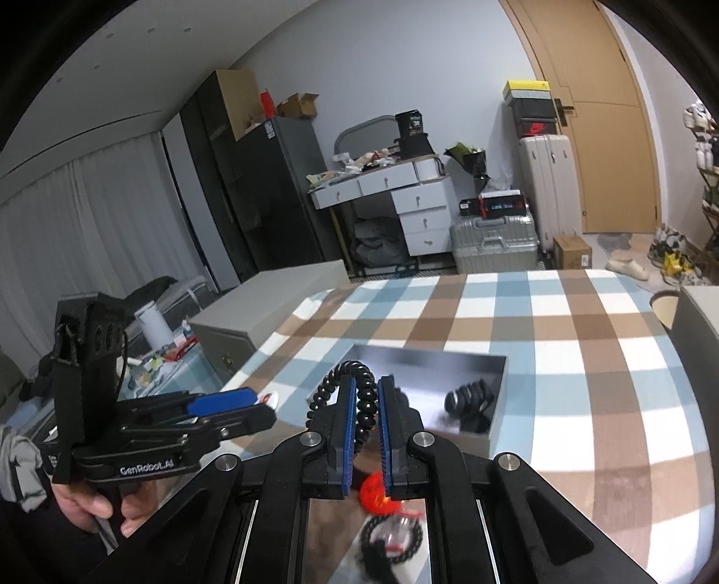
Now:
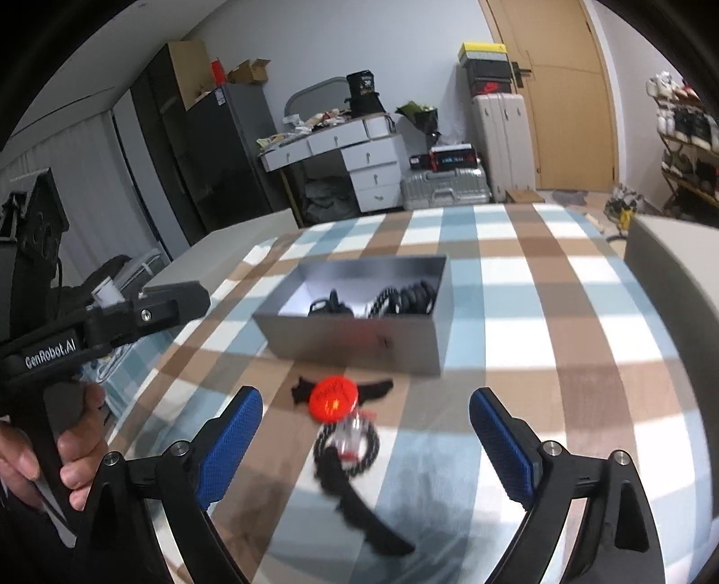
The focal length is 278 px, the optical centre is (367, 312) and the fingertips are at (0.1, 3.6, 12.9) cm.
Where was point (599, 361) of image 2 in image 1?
[635, 463]
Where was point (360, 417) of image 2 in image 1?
[408, 516]
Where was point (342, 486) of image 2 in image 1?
[384, 573]
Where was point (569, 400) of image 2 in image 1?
[600, 504]
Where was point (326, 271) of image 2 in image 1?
[382, 355]
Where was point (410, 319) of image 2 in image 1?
[469, 435]
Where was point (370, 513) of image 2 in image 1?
out of view
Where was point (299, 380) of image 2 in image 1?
[352, 468]
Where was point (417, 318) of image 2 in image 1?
[476, 433]
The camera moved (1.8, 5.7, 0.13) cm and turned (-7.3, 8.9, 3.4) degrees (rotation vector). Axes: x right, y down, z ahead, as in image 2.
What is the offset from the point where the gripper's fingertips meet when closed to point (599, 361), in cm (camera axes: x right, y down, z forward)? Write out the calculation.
Same point in image 1: (635, 463)
Lens distortion: too large to triangulate
Depth ≈ 17.6 cm
Right of the camera ≈ 20.2 cm
Down from the camera ≈ 4.3 cm
Offset = (right, down, depth) - fingertips = (20.2, 4.3, 17.6) - (0.1, 3.6, 12.9) = (20.1, 0.7, 4.7) cm
Between the fingers? no
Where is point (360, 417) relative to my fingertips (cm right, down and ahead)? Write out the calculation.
Same point in image 1: (408, 516)
Lens distortion: too large to triangulate
Depth ≈ 19.2 cm
Right of the camera ≈ -0.5 cm
Down from the camera ≈ 7.7 cm
Offset = (right, down, depth) - fingertips = (-0.5, 7.7, 19.2) - (0.1, 3.6, 12.9) = (-0.6, 4.1, 6.3) cm
Between the fingers? no
